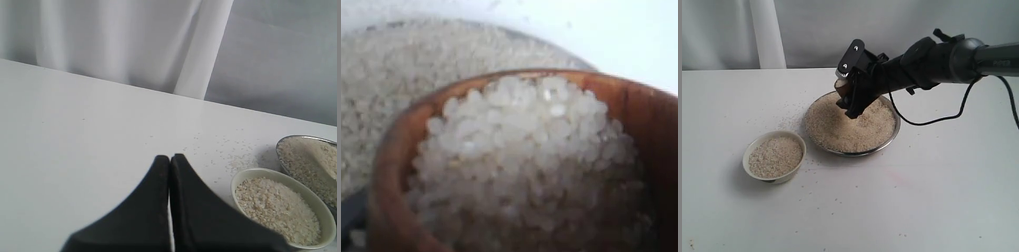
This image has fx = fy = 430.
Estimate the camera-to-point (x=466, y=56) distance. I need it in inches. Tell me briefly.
The camera is separated from point (x=466, y=56) by 8.3 inches.
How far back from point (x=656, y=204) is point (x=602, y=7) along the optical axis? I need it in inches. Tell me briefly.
With point (x=656, y=204) set to zero depth, point (x=602, y=7) sits at 7.1 inches.
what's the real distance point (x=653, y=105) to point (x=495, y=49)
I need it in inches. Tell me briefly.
Measured point to point, point (x=653, y=105) and point (x=495, y=49) are 4.7 inches apart.
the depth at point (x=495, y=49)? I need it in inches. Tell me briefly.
The distance between the lens and point (x=495, y=49) is 8.5 inches.
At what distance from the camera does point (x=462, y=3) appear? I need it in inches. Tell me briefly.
Point (x=462, y=3) has a depth from the camera of 10.4 inches.
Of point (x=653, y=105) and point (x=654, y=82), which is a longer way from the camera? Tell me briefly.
Checking point (x=653, y=105) against point (x=654, y=82), the farther from the camera turns out to be point (x=654, y=82).
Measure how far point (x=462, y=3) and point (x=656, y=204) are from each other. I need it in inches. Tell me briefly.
Taking depth into account, point (x=462, y=3) and point (x=656, y=204) are 7.6 inches apart.
